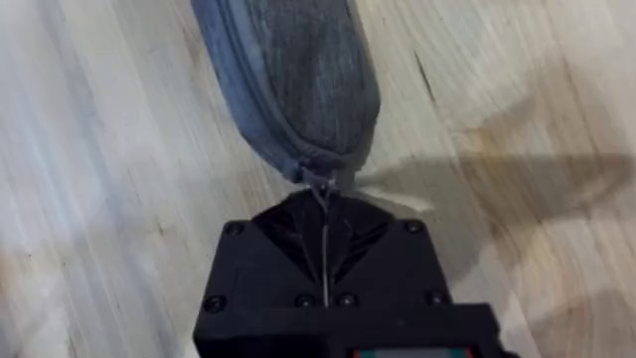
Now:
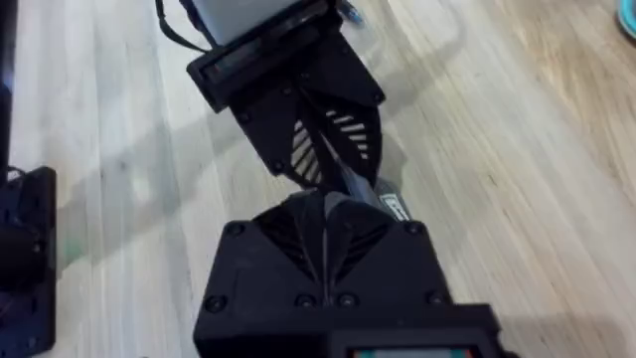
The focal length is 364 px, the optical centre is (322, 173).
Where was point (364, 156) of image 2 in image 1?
moved
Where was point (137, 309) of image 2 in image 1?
[14, 44]
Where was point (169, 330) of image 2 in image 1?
[50, 58]
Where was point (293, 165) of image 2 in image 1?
moved
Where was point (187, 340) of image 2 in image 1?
[69, 64]
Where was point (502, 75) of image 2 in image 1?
out of view
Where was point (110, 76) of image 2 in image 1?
out of view
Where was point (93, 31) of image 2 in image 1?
out of view
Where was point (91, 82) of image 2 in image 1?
out of view
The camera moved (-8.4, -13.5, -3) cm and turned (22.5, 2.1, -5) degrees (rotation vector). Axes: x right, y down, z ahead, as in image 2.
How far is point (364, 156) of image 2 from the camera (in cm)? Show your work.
Same point in image 1: it moved, so can't triangulate
Depth ≈ 24.1 cm
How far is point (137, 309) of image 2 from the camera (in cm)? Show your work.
Same point in image 1: (14, 44)
Lens distortion: small
Corrected for the turn = (14, 44) rotated by (-22.5, -2.1, 5) degrees = (19, 165)
Disparity in y = 165 - 309 = -144 px
Pixels from centre = 165 - 173 = -8 px
Depth = (focal length × move down - pixels from centre × move ahead) / disparity = (364 × (-13.5) - (-8) × (-3)) / (-144) = (-4914 - 24) / (-144) = -4938 / (-144) = 34.3 cm
